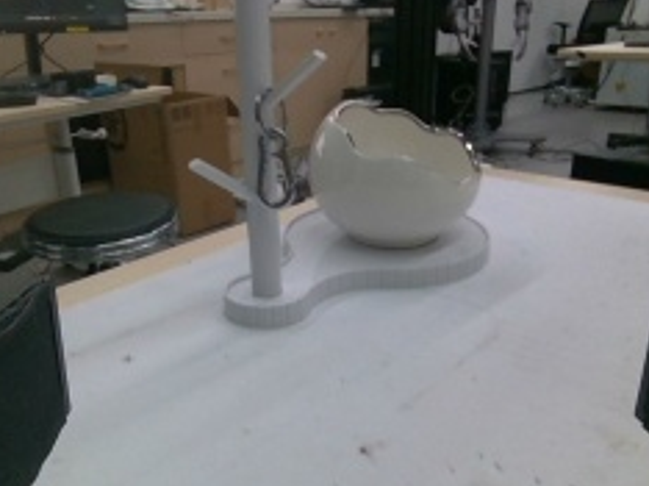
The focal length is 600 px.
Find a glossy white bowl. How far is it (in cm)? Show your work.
Pixel: (395, 168)
Edges: (313, 146), (463, 212)
Apparent span = √((463 - 313)² + (212 - 146)²) = 164 px
Actual span ≈ 12.2 cm
Depth = focal length · actual span / apparent span = 600 · 12.2 / 164 = 44.6 cm
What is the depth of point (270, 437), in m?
0.290
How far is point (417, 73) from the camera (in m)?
1.461
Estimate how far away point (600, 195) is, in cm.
69.3
